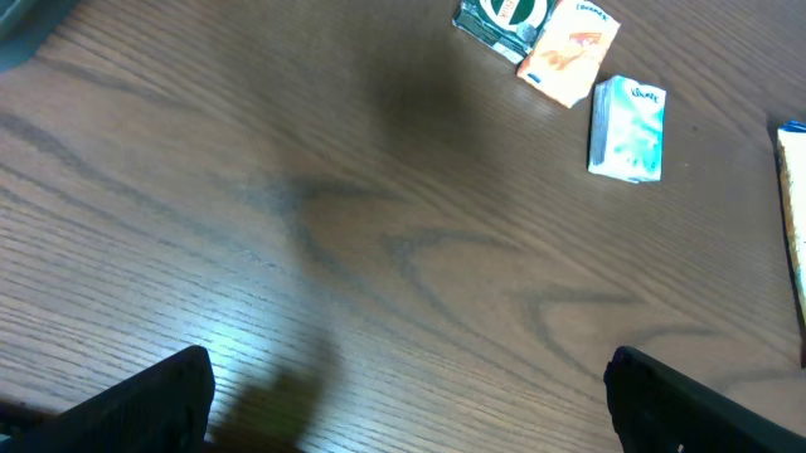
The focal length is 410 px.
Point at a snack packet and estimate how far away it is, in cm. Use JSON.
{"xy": [561, 64], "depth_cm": 30.1}
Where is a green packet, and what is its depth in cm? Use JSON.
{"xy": [501, 20], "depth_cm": 29.0}
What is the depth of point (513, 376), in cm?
30.2
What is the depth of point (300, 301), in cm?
26.6
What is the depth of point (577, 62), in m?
0.302
